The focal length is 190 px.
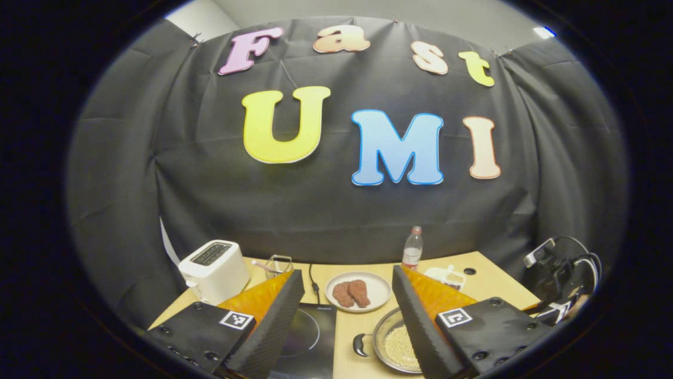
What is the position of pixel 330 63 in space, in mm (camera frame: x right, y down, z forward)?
(-31, -572, 603)

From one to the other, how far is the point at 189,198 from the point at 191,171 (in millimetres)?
145

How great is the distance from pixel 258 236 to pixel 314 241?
0.766 ft

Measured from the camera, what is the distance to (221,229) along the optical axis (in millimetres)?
709

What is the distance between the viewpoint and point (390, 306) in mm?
453

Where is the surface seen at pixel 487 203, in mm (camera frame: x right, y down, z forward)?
(662, 75, 634)

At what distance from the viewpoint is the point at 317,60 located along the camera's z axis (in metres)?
0.601

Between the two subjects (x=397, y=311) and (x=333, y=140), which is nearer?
(x=397, y=311)

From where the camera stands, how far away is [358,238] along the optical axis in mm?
709

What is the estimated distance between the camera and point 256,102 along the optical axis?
617 millimetres

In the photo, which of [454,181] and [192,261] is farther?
[454,181]

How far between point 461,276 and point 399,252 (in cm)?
28.8

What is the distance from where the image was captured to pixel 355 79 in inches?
24.11

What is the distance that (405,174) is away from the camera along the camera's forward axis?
66.5 cm

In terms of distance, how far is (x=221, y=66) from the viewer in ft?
1.918

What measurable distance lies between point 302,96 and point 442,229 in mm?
807

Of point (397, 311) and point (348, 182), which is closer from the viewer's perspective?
point (397, 311)

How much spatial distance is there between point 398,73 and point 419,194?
564mm

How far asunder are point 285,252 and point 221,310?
0.716 m

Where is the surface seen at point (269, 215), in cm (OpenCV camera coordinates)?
(-26.0, 11.2, 69.3)

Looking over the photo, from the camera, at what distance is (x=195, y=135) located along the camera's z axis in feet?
2.051
